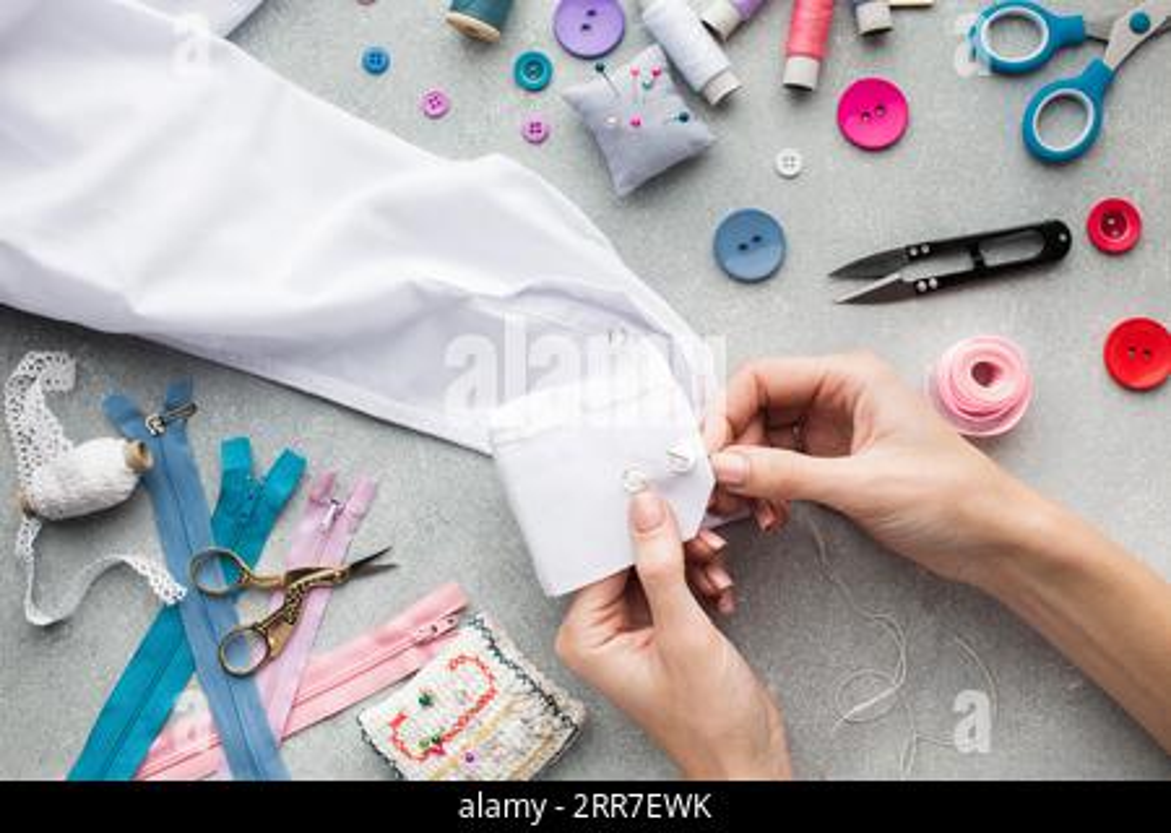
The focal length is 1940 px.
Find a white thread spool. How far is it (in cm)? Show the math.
Pixel: (87, 480)
Edges: (22, 506), (149, 451)
Apparent span = sqrt((149 - 22)**2 + (506 - 451)**2) = 138 px
Real span ~ 6.2 cm
Distance from the camera = focal length * real span / apparent span = 1940 * 6.2 / 138 = 87.2 cm
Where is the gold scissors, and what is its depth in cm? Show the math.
Pixel: (279, 620)
Edges: (219, 644), (396, 566)
Apparent span = sqrt((396 - 219)**2 + (644 - 566)**2) = 193 px
Real span ~ 8.7 cm
Distance from the camera = focal length * real span / apparent span = 1940 * 8.7 / 193 = 87.5 cm
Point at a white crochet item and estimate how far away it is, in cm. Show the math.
Pixel: (474, 714)
Edges: (363, 730), (584, 706)
Apparent span = sqrt((584 - 363)**2 + (730 - 706)**2) = 222 px
Real span ~ 9.8 cm
Distance from the camera = focal length * real span / apparent span = 1940 * 9.8 / 222 = 85.6 cm
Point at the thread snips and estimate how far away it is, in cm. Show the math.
Pixel: (958, 245)
Edges: (831, 277), (1070, 235)
Apparent span = sqrt((1070 - 831)**2 + (277 - 235)**2) = 243 px
Real span ~ 11.0 cm
Distance from the camera = focal length * real span / apparent span = 1940 * 11.0 / 243 = 87.8 cm
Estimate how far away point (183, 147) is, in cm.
87.4
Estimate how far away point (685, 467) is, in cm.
79.8
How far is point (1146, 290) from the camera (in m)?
0.879
